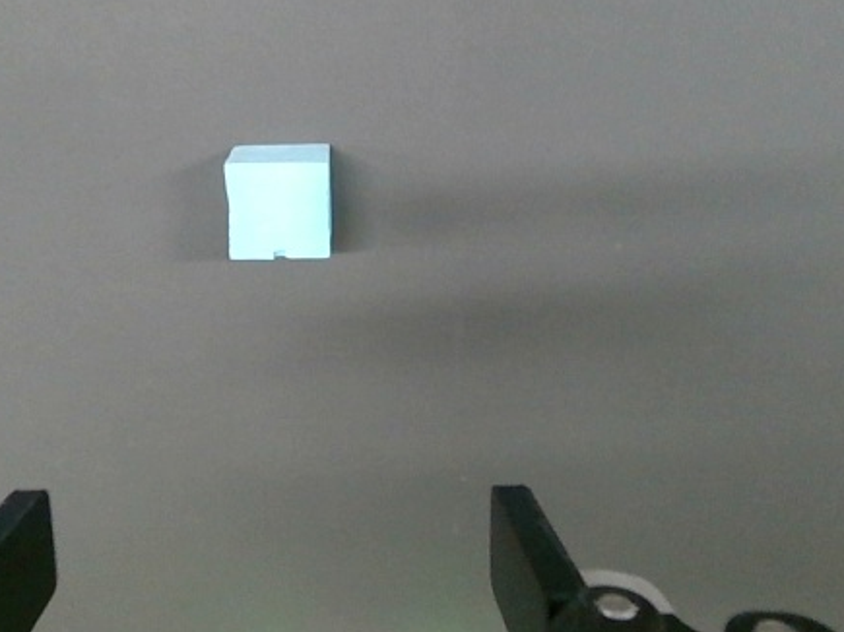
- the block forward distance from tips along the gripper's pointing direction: 28.0cm
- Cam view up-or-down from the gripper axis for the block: Up
